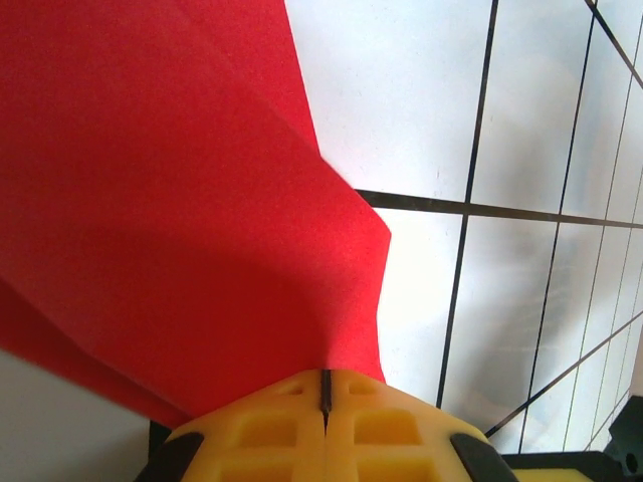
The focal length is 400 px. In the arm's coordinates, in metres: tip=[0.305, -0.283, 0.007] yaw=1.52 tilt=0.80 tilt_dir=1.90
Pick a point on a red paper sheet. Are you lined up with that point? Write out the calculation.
Red paper sheet: at (184, 238)
Spot straight below the gripper: (317, 383)
Gap right in the image ≈ -0.031 m
Gap up in the image ≈ 0.038 m
Image right, in the arm's axes = (cos(yaw), sin(yaw)) = (cos(1.52), sin(1.52)) = (0.051, 0.999)
Image up, in the arm's axes = (-sin(yaw), cos(yaw)) = (-0.999, 0.051)
Move = gap right × image right + gap up × image up = -0.031 × (0.051, 0.999) + 0.038 × (-0.999, 0.051) = (-0.040, -0.029) m
Target = tip + move = (0.305, -0.283) + (-0.040, -0.029) = (0.265, -0.312) m
Length of the move = √((-0.040)² + (-0.029)²) = 0.049 m
Lined up (within 0.02 m)? 0.049 ≥ 0.02, so no
